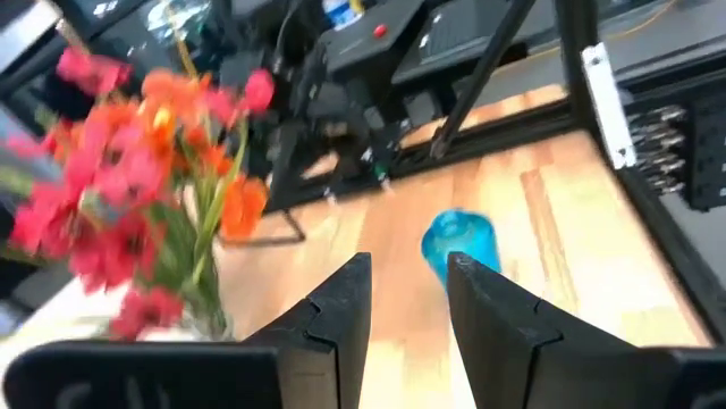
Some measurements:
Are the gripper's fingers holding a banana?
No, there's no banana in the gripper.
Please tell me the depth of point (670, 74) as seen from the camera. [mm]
489
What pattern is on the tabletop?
wood grain
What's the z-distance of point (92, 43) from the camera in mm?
3488
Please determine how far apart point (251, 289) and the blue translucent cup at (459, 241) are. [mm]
367
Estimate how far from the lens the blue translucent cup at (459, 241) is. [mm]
324
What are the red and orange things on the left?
a bunch of flowers
